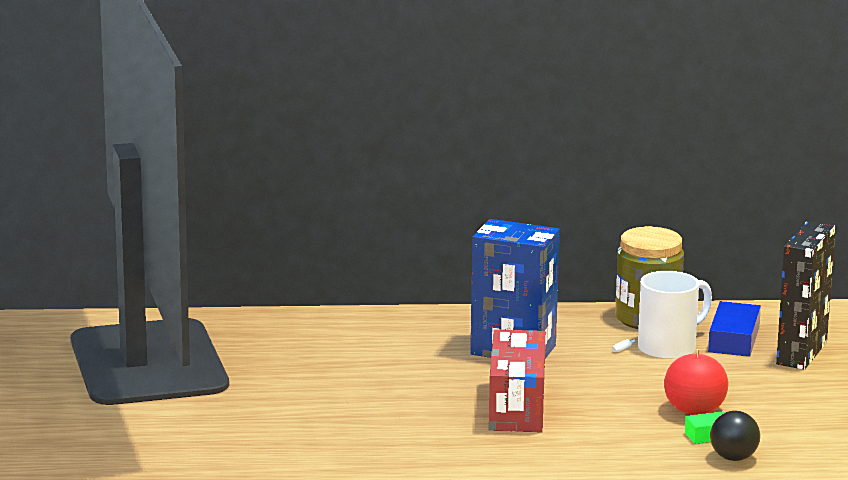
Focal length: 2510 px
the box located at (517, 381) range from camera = 2.9 m
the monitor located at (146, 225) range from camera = 3.0 m
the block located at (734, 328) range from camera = 3.1 m
